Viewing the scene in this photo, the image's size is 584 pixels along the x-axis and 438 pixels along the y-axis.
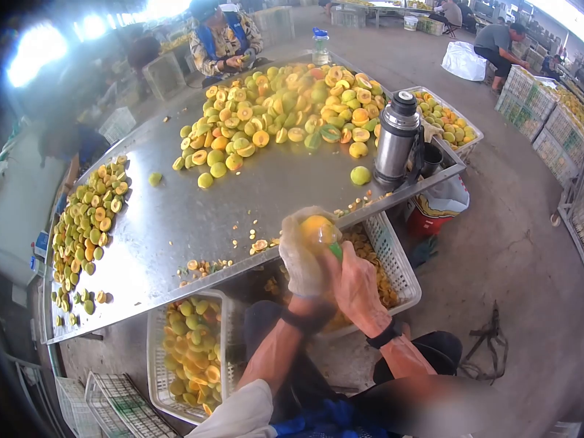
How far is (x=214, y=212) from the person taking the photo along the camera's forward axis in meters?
0.703

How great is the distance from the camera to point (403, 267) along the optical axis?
2.139 feet

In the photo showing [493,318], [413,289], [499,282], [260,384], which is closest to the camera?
[260,384]

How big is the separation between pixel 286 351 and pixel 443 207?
81.3cm

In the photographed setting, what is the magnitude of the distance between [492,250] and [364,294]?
1.134 meters

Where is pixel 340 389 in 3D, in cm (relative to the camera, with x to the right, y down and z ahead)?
(17.4, 69.3, 70.3)

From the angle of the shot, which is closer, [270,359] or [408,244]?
[270,359]

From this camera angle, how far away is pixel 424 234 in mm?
933

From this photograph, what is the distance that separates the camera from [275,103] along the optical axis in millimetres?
815

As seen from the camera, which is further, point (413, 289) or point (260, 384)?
point (413, 289)

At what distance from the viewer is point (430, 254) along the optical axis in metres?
0.901

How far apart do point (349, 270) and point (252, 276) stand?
69.0 centimetres

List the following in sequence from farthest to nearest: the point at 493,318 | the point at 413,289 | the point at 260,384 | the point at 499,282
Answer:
the point at 499,282 > the point at 493,318 > the point at 413,289 > the point at 260,384

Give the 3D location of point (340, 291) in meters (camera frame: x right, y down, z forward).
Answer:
(0.074, 0.115, 0.335)

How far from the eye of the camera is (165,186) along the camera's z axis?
814 millimetres

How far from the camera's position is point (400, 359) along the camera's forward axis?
10.96 inches

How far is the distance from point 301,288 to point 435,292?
828 mm

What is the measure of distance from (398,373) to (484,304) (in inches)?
35.48

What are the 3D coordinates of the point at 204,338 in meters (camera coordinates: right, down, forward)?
(-0.320, 0.413, 0.665)

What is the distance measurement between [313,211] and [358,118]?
1.856 feet

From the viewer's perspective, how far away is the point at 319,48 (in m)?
1.052

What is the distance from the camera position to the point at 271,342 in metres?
0.350
